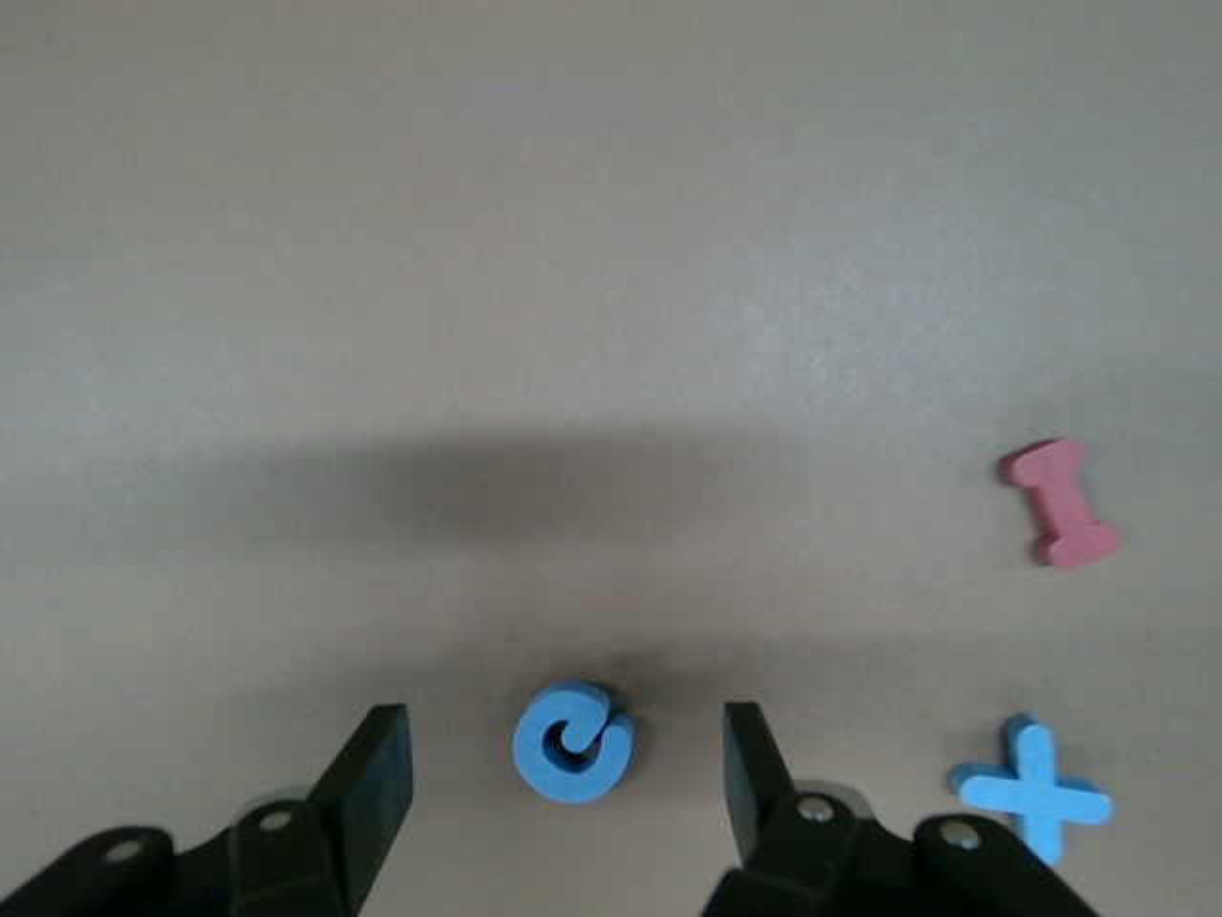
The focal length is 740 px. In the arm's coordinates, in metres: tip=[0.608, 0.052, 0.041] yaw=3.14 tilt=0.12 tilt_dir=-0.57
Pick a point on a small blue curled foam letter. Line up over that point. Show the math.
Small blue curled foam letter: at (558, 759)
Going straight down, the gripper lands at: (591, 667)
Gap right in the image ≈ -0.009 m
Gap up in the image ≈ -0.023 m
Image right, in the arm's axes = (cos(yaw), sin(yaw)) = (cos(3.14), sin(3.14)) = (-1.000, 0.002)
Image up, in the arm's axes = (-sin(yaw), cos(yaw)) = (-0.002, -1.000)
Move = gap right · image right + gap up · image up = -0.009 · (-1.000, 0.002) + (-0.023) · (-0.002, -1.000) = (0.009, 0.023) m
New position = tip + move = (0.608, 0.052) + (0.009, 0.023) = (0.617, 0.075) m
Distance to move = √(0.009² + 0.023²) = 0.025 m
Lined up already (within 0.02 m)? 0.025 ≥ 0.02, so no
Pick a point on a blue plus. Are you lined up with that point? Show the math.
Blue plus: at (1041, 801)
Going straight down, the gripper lands at: (591, 667)
Gap right in the image ≈ 0.117 m
Gap up in the image ≈ -0.032 m
Image right, in the arm's axes = (cos(yaw), sin(yaw)) = (cos(3.14), sin(3.14)) = (-1.000, 0.002)
Image up, in the arm's axes = (-sin(yaw), cos(yaw)) = (-0.002, -1.000)
Move = gap right · image right + gap up · image up = 0.117 · (-1.000, 0.002) + (-0.032) · (-0.002, -1.000) = (-0.117, 0.032) m
New position = tip + move = (0.608, 0.052) + (-0.117, 0.032) = (0.491, 0.084) m
Distance to move = √((-0.117)² + 0.032²) = 0.121 m
Lined up (within 0.02 m)? 0.121 ≥ 0.02, so no
